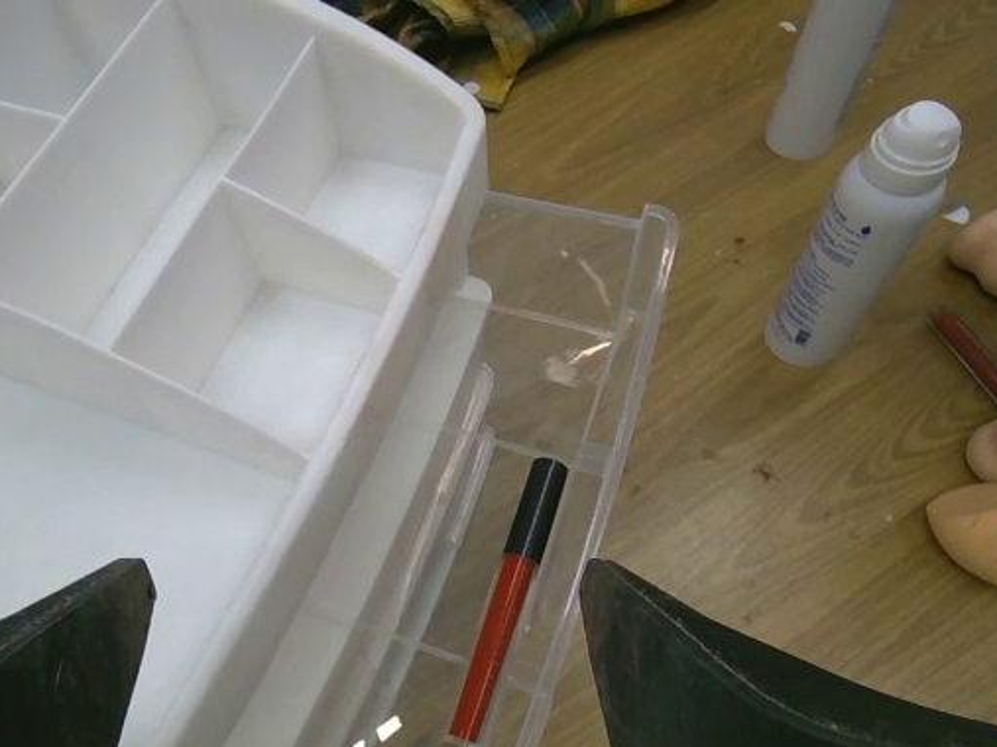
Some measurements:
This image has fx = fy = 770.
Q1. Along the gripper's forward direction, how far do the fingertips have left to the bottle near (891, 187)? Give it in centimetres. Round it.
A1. 23 cm

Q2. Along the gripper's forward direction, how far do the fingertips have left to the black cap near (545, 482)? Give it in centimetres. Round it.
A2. 9 cm

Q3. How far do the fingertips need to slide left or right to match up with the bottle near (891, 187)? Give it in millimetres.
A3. right by 221 mm

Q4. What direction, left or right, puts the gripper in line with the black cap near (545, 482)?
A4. right

